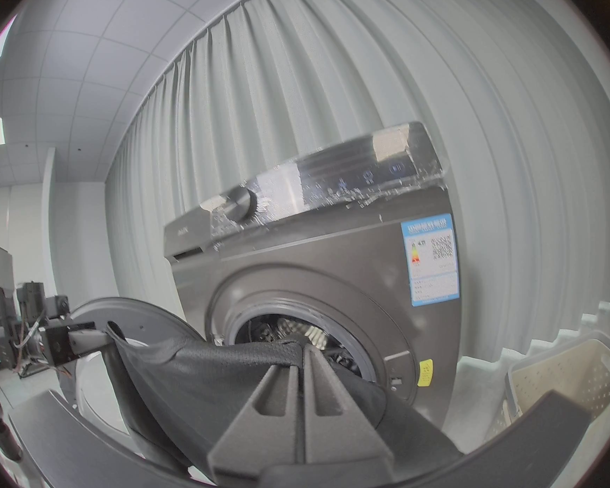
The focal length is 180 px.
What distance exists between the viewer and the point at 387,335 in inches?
9.54

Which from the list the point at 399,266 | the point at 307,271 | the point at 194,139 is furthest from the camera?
the point at 194,139

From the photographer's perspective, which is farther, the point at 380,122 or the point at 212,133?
the point at 212,133

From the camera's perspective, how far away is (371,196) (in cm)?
21.9

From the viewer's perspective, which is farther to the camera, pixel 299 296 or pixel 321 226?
pixel 299 296

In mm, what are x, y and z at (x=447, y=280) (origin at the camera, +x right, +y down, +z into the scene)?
(187, 46, 201)

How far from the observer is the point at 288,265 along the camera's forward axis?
0.284 metres

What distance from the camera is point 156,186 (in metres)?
1.317

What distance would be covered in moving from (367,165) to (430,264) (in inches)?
5.93

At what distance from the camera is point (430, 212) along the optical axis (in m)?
0.201

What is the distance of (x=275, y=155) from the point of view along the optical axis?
2.675 ft

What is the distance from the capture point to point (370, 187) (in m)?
0.217

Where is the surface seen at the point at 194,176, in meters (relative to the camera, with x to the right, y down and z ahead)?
(-0.762, -0.470, 1.096)

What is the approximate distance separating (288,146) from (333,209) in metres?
0.744

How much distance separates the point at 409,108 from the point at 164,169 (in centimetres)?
173.0

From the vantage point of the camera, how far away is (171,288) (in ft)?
4.353

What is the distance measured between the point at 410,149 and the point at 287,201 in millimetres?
181

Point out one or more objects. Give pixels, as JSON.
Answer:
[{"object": "basket", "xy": [576, 374]}, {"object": "cloth", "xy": [205, 374]}]
